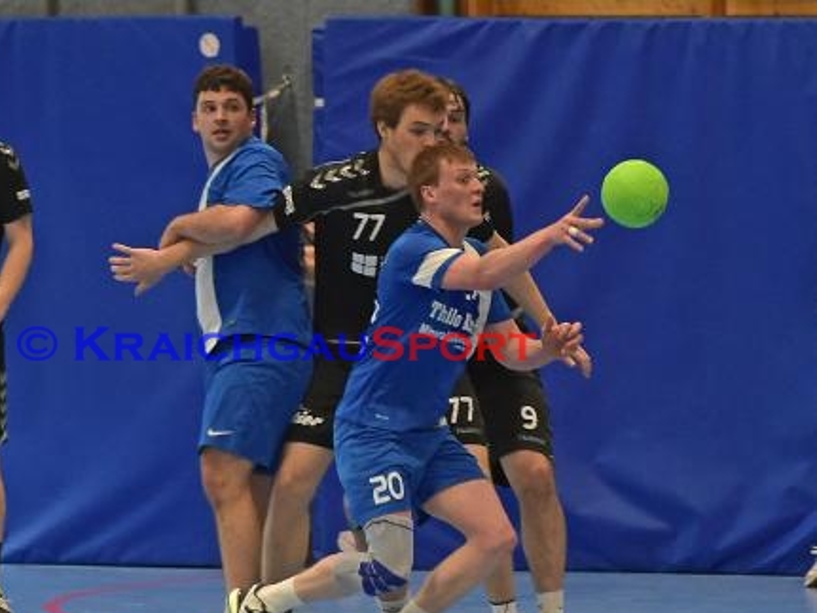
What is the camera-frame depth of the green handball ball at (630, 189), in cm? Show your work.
Edge pixels: (599, 193), (669, 193)
Physical size parallel to the image plane ≈ 22.8 cm
Size in pixels = 669 − 599 = 70 px
Focal length ≈ 4320 px
Distance = focal length × physical size / size in pixels = 4320 × 22.8 / 70 = 1407.1 cm
